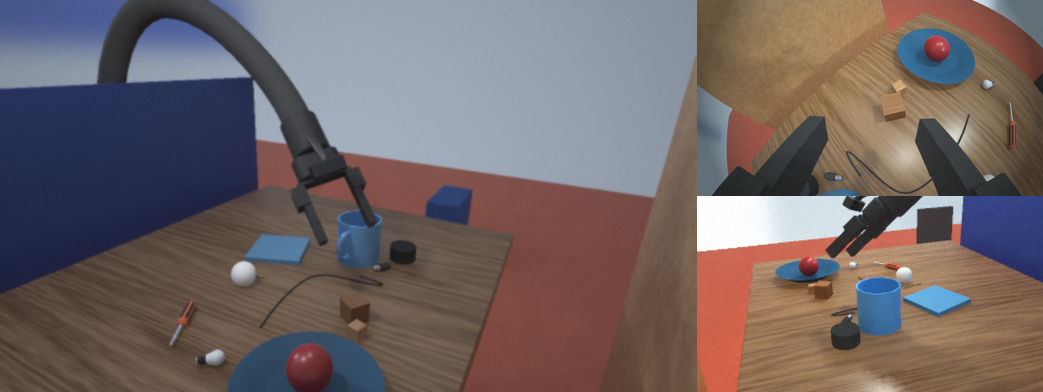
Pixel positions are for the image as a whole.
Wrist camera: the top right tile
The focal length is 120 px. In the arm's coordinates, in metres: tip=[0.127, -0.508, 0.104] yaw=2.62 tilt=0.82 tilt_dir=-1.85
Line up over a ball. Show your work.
Ball: pixel (936, 48)
Where the gripper would land if lowered vertically: (888, 146)
Gap right in the picture: about 0.107 m
Gap up in the picture: about 0.157 m
Picture right, in the arm's axes = (cos(yaw), sin(yaw)) = (cos(2.62), sin(2.62)) = (-0.867, 0.498)
Picture up, in the arm's axes = (-sin(yaw), cos(yaw)) = (-0.498, -0.867)
Move = gap right * picture right + gap up * picture up = 0.107 * (-0.867, 0.498) + 0.157 * (-0.498, -0.867) = (-0.171, -0.083) m
Goal = tip + move = (0.127, -0.508) + (-0.171, -0.083) = (-0.044, -0.591) m
Length of the move = sqrt((-0.171)^2 + (-0.083)^2) = 0.190 m
Lined up before moving (within 0.02 m)? 0.190 >= 0.02, so no
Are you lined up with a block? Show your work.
Block: pixel (893, 106)
Where the gripper would land if lowered vertically: (888, 146)
Gap right in the picture: about 0.012 m
Gap up in the picture: about 0.055 m
Picture right, in the arm's axes = (cos(yaw), sin(yaw)) = (cos(2.62), sin(2.62)) = (-0.867, 0.498)
Picture up, in the arm's axes = (-sin(yaw), cos(yaw)) = (-0.498, -0.867)
Move = gap right * picture right + gap up * picture up = 0.012 * (-0.867, 0.498) + 0.055 * (-0.498, -0.867) = (-0.038, -0.042) m
Goal = tip + move = (0.127, -0.508) + (-0.038, -0.042) = (0.089, -0.550) m
Length of the move = sqrt((-0.038)^2 + (-0.042)^2) = 0.057 m
Lined up (within 0.02 m)? 0.057 >= 0.02, so no
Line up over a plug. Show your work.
Plug: pixel (833, 177)
Where the gripper would land if lowered vertically: (888, 146)
Gap right in the picture: about -0.090 m
Gap up in the picture: about -0.060 m
Picture right, in the arm's axes = (cos(yaw), sin(yaw)) = (cos(2.62), sin(2.62)) = (-0.867, 0.498)
Picture up, in the arm's axes = (-sin(yaw), cos(yaw)) = (-0.498, -0.867)
Move = gap right * picture right + gap up * picture up = -0.090 * (-0.867, 0.498) + (-0.060) * (-0.498, -0.867) = (0.108, 0.007) m
Goal = tip + move = (0.127, -0.508) + (0.108, 0.007) = (0.235, -0.501) m
Length of the move = sqrt(0.108^2 + 0.007^2) = 0.108 m
Lined up before moving (within 0.02 m)? 0.108 >= 0.02, so no
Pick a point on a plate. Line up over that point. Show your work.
Plate: pixel (932, 69)
Where the gripper would land if lowered vertically: (888, 146)
Gap right in the picture: about 0.099 m
Gap up in the picture: about 0.143 m
Picture right, in the arm's axes = (cos(yaw), sin(yaw)) = (cos(2.62), sin(2.62)) = (-0.867, 0.498)
Picture up, in the arm's axes = (-sin(yaw), cos(yaw)) = (-0.498, -0.867)
Move = gap right * picture right + gap up * picture up = 0.099 * (-0.867, 0.498) + 0.143 * (-0.498, -0.867) = (-0.157, -0.075) m
Goal = tip + move = (0.127, -0.508) + (-0.157, -0.075) = (-0.030, -0.583) m
Length of the move = sqrt((-0.157)^2 + (-0.075)^2) = 0.174 m
Lined up before moving (within 0.02 m)? 0.174 >= 0.02, so no
